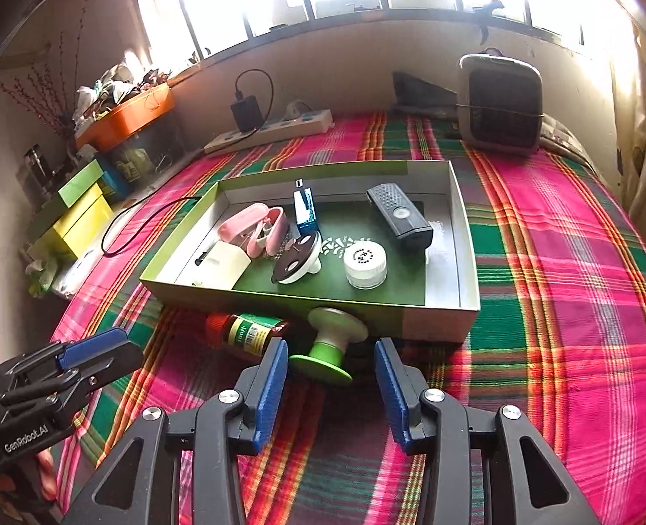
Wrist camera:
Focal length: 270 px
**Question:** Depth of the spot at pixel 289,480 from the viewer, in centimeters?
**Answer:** I'd say 9.9 centimeters.

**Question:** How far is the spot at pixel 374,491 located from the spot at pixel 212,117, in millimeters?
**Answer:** It comes to 705 millimeters.

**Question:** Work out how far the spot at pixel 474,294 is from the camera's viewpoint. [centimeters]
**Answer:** The spot at pixel 474,294 sits about 11.4 centimeters away.

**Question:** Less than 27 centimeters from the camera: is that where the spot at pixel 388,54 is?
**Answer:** Nope

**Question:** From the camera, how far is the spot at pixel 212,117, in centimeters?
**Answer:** Approximately 53.5 centimeters.

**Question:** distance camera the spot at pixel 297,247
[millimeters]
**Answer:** It's roughly 186 millimeters from the lens.

